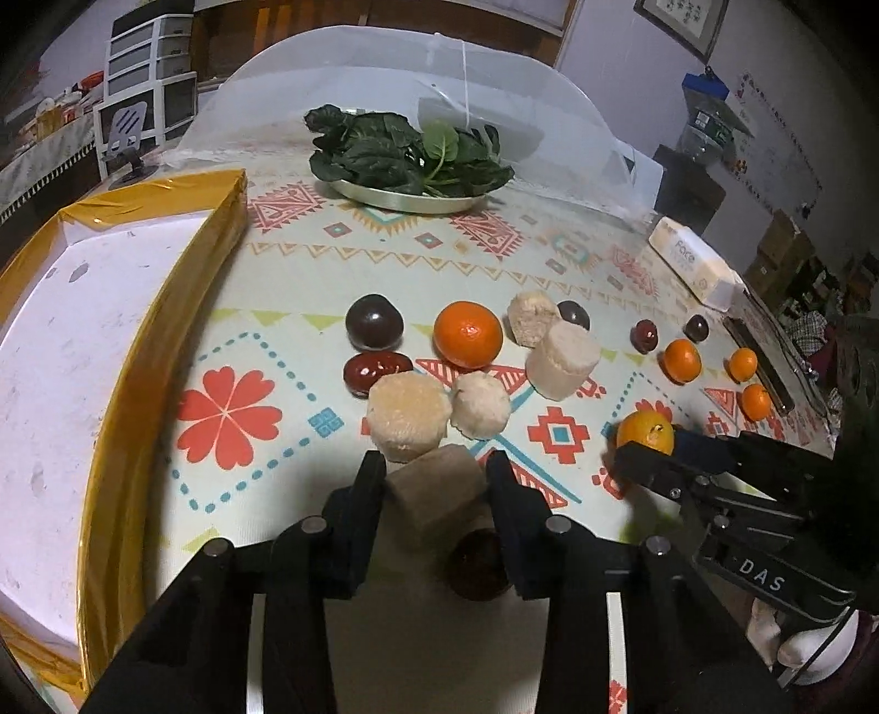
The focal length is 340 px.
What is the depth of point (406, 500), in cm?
10.4
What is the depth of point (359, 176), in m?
0.237
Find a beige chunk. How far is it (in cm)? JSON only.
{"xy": [407, 407], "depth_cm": 12.4}
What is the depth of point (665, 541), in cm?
6.5
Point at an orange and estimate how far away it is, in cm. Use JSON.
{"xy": [468, 333], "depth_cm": 15.6}
